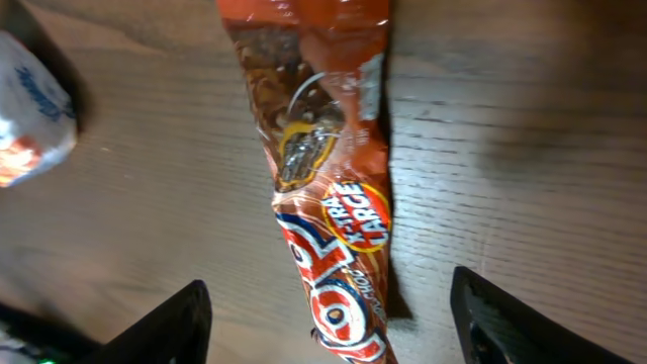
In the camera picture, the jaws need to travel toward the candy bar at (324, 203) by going up.
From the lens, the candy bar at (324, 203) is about 11.3 cm away.
